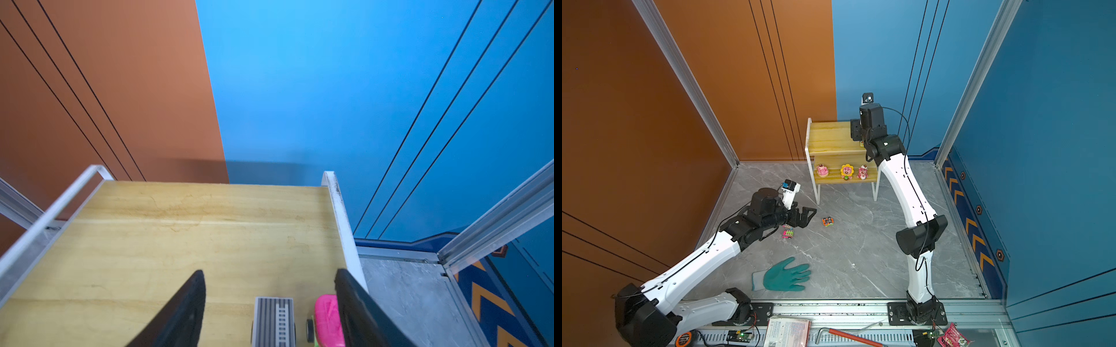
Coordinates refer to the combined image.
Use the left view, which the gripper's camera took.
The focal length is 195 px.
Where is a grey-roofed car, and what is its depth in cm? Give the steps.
Pixel: (274, 321)
Edge pixels: (254, 322), (294, 322)
Size in the image = 294 - 254 = 40 px
True size ≈ 2.5 cm
Distance = focal length × true size / size in the image = 195 × 2.5 / 40 = 12.2 cm
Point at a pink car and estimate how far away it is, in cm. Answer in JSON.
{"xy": [327, 319], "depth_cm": 12.6}
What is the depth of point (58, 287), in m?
0.17
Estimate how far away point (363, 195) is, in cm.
43.1
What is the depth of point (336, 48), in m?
0.25
